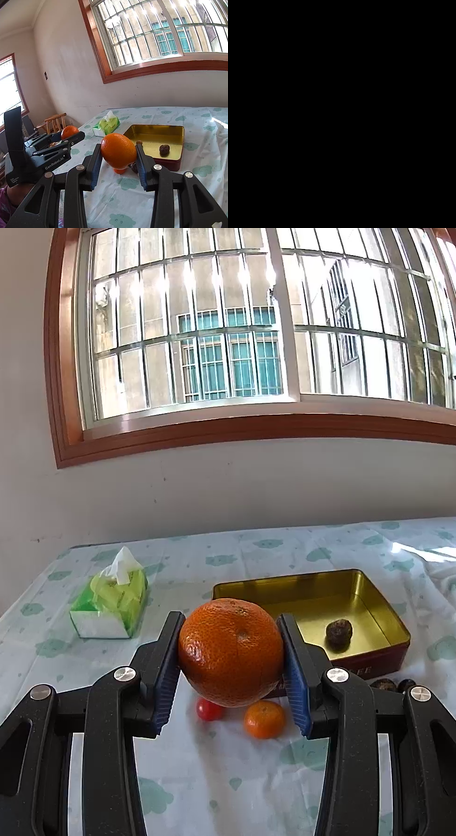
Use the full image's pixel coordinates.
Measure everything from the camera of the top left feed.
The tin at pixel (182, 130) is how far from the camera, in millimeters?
354

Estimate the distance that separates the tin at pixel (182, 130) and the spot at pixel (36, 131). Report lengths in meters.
2.298

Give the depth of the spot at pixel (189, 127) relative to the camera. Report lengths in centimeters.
39.7

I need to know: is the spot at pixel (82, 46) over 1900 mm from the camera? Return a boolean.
false

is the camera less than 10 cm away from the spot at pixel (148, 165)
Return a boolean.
true

